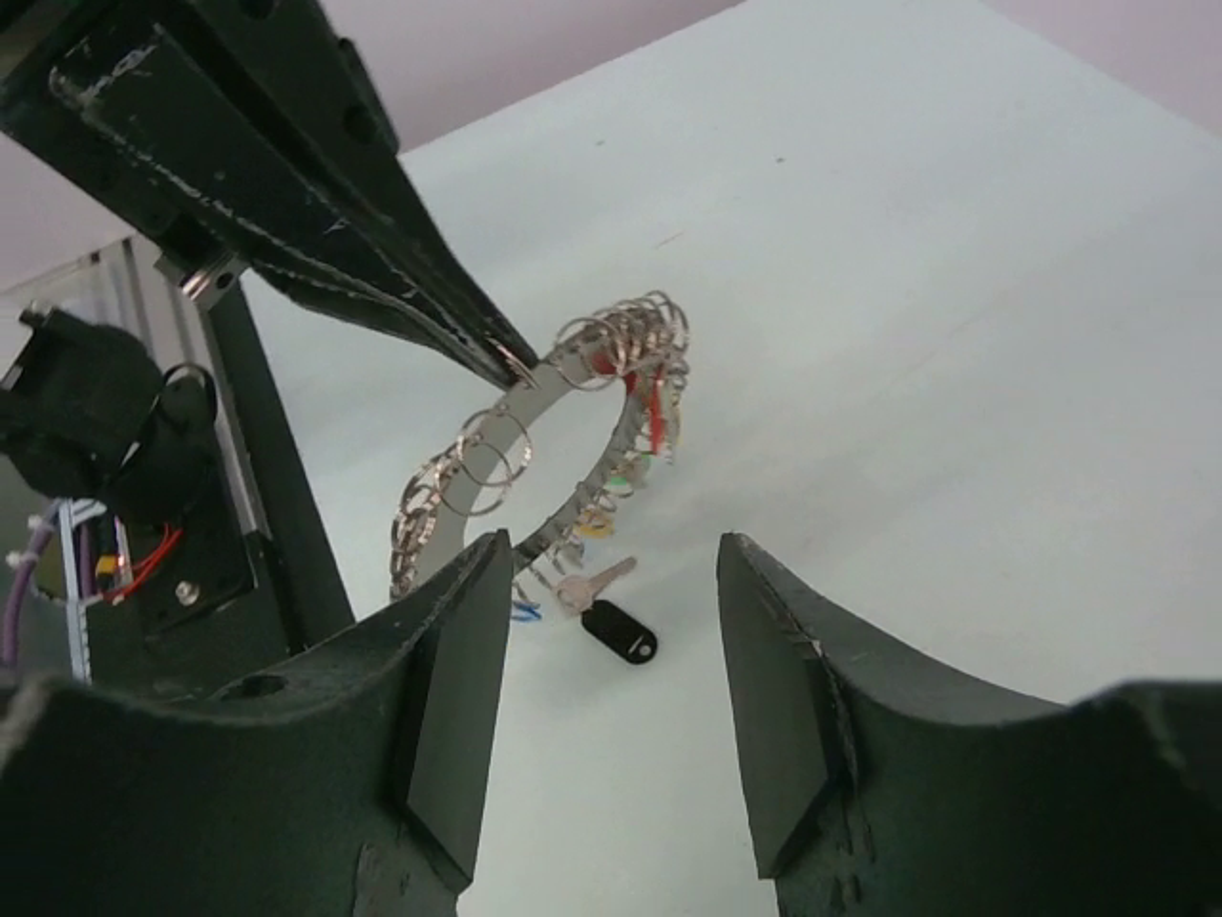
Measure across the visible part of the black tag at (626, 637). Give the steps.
True size ≈ 4.5 cm
Edge pixels: (588, 609), (653, 656)
Size in the image = √((653 − 588)² + (656 − 609)²) = 80 px
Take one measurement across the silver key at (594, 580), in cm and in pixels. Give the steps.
True size ≈ 4.9 cm
Edge pixels: (562, 602), (632, 556)
Size in the image = √((632 − 562)² + (602 − 556)²) = 84 px
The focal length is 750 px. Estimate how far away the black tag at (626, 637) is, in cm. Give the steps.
Depth = focal length × true size / size in the image = 750 × 4.5 / 80 = 42.2 cm
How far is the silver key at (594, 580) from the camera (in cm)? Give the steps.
Depth = focal length × true size / size in the image = 750 × 4.9 / 84 = 43.8 cm
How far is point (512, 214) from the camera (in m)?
0.618
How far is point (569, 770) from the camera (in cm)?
38.7
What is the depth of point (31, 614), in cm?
48.8
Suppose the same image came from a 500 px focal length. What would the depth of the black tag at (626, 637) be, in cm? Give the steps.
Depth = focal length × true size / size in the image = 500 × 4.5 / 80 = 28.1 cm
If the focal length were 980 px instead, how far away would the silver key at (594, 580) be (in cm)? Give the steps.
Depth = focal length × true size / size in the image = 980 × 4.9 / 84 = 57.2 cm
